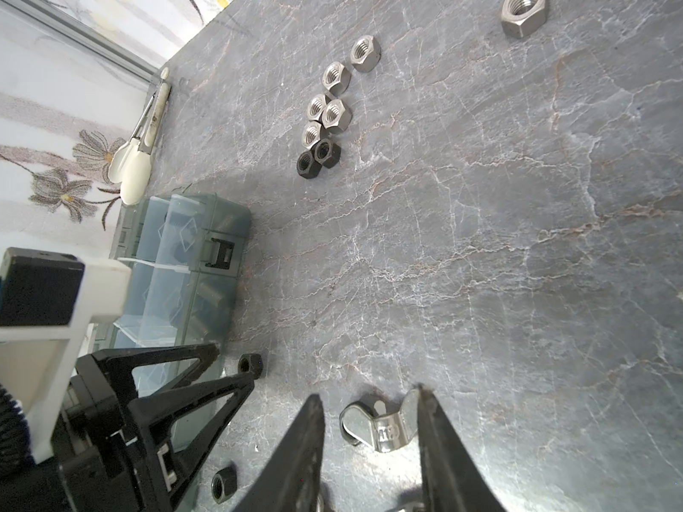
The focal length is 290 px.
1. In this picture, how far from the camera is the silver wing nut located at (376, 426)? Answer in millimeters. Return JSON.
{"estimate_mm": 173}
2. For this image, is the surface at (244, 227) less than 700 mm away from the camera? Return JSON.
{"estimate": true}
3. Estimate the distance from the camera to the surface at (641, 135). Answer in millimeters. Return JSON.
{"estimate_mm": 122}
4. What is the depth value of the surface at (509, 146)? Answer in millimeters. Return JSON.
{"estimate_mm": 161}
